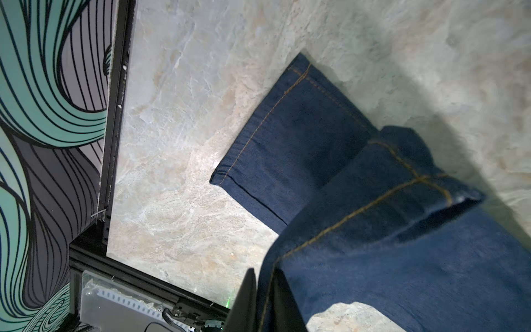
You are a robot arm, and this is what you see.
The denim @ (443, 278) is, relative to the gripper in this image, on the right.
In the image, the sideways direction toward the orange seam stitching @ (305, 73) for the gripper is right.
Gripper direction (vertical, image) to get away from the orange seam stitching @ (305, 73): down.
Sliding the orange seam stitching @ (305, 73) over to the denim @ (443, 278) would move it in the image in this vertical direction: down.
